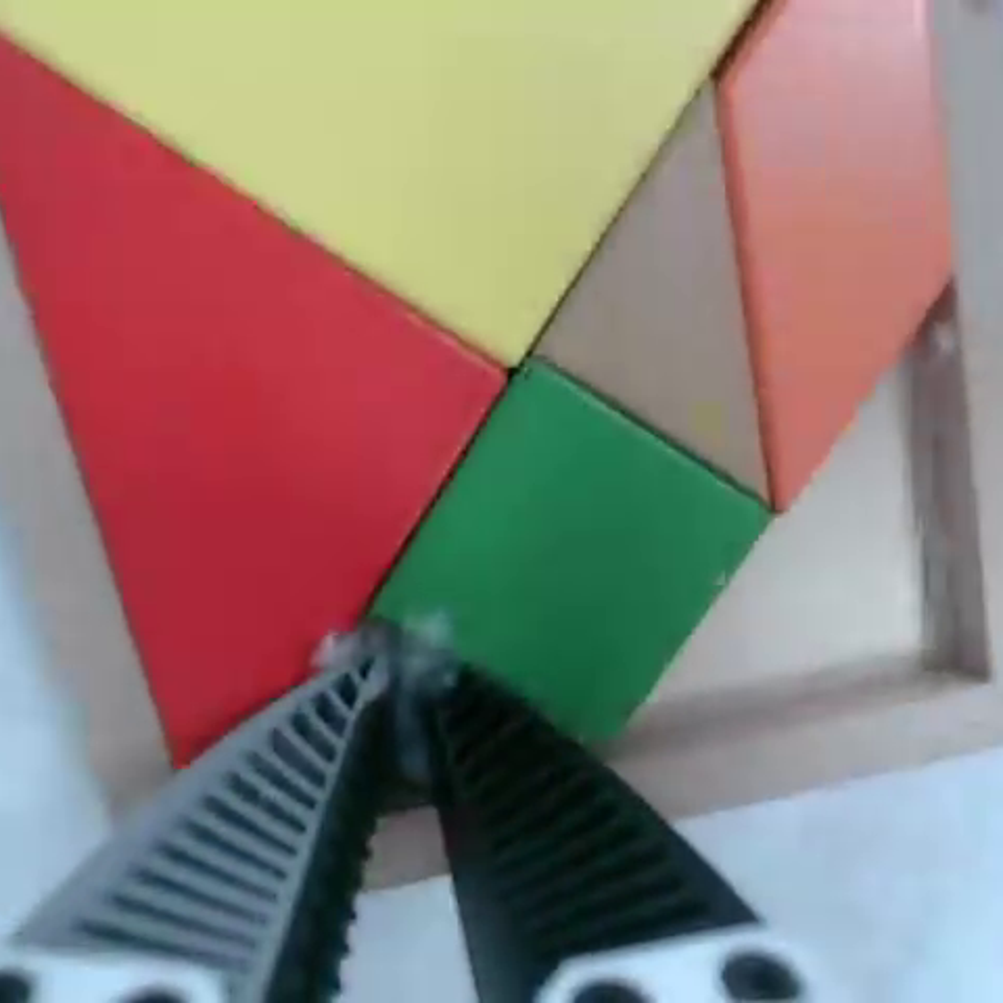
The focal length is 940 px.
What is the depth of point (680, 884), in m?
0.08
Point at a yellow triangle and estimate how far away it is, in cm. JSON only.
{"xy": [398, 126], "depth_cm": 9.6}
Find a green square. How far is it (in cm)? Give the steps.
Pixel: (584, 544)
Edges: (500, 674), (652, 431)
Size in pixels = √((652 - 500)² + (674 - 431)²) = 287 px
Physical size ≈ 3.3 cm
Distance = focal length × physical size / size in pixels = 940 × 3.3 / 287 = 10.8 cm
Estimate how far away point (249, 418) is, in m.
0.10
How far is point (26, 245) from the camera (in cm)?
9.7
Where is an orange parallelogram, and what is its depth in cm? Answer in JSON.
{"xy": [834, 210], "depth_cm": 10.1}
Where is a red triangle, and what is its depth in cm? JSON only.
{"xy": [210, 439], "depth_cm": 10.2}
